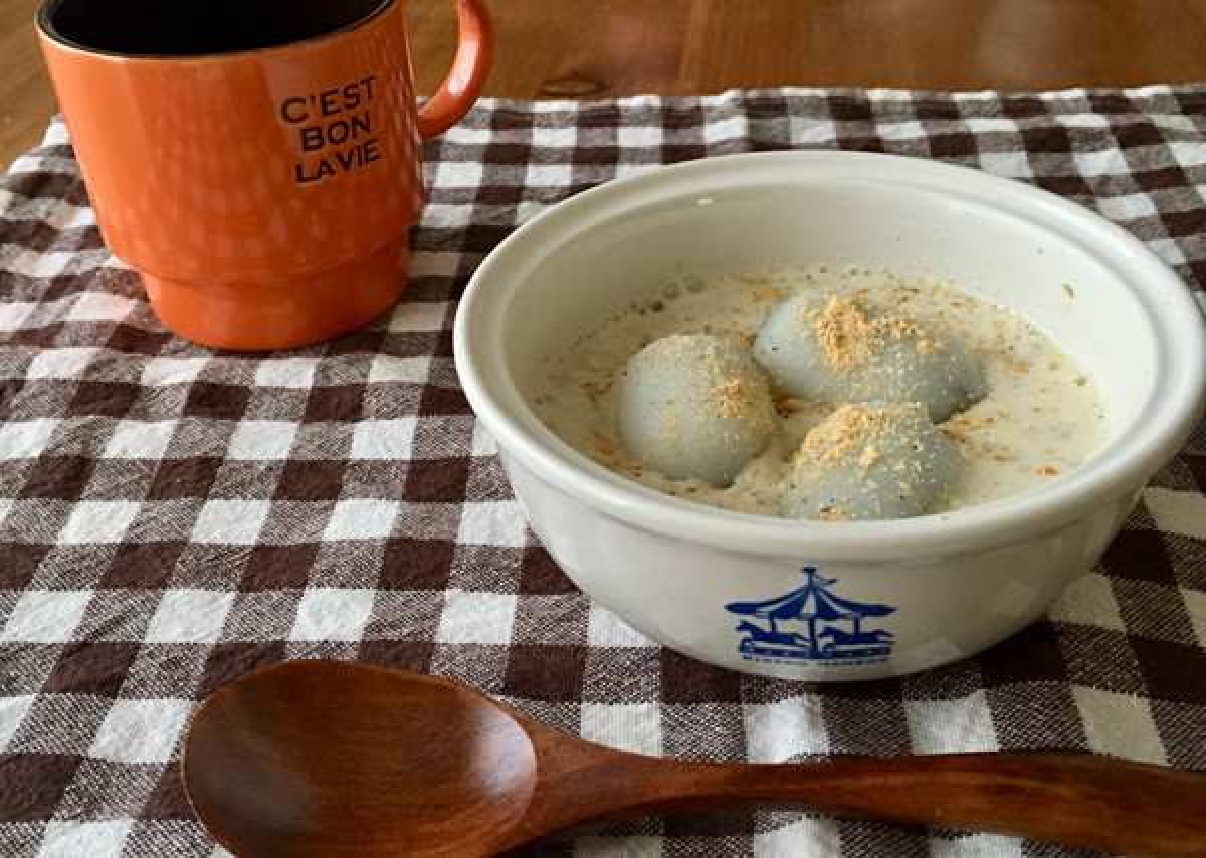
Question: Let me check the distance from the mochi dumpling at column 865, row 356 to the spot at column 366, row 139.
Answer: 12.5 cm.

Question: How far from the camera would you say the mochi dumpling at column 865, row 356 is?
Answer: 36.4 cm.

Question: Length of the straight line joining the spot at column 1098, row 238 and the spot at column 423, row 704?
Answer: 15.2 cm.

